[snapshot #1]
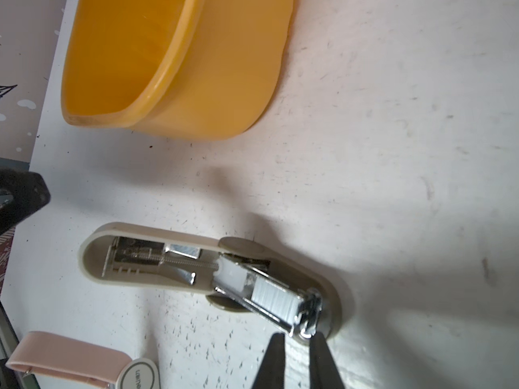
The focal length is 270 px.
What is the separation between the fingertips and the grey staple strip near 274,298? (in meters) 0.024 m.
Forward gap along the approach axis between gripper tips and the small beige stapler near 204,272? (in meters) 0.040 m.
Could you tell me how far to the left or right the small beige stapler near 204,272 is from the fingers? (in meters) 0.043 m left.
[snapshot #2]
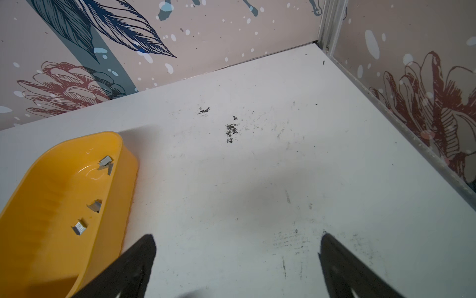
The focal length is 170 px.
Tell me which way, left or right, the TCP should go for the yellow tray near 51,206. Left.
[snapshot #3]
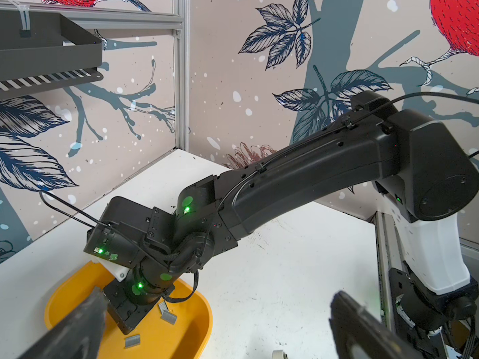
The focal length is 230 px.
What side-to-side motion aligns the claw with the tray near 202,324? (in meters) 0.020 m left.
